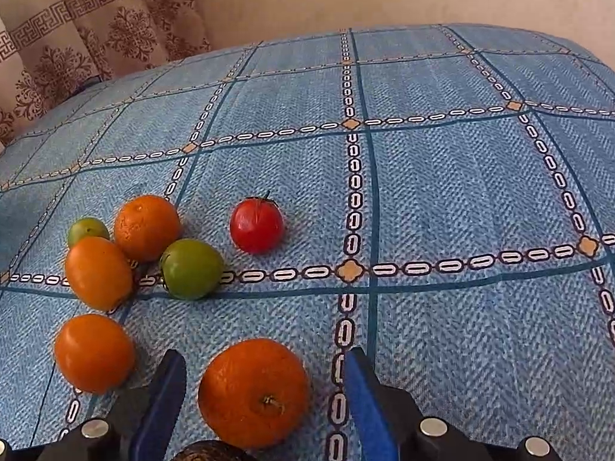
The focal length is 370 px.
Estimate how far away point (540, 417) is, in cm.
9.9
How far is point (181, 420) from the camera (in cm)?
14.3
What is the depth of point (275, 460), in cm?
12.3
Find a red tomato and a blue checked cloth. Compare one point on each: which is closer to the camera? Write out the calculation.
Red tomato: pixel (255, 220), depth ≈ 17.7 cm
Blue checked cloth: pixel (531, 258), depth ≈ 14.0 cm
Depths: 14.0 < 17.7
Closer: blue checked cloth
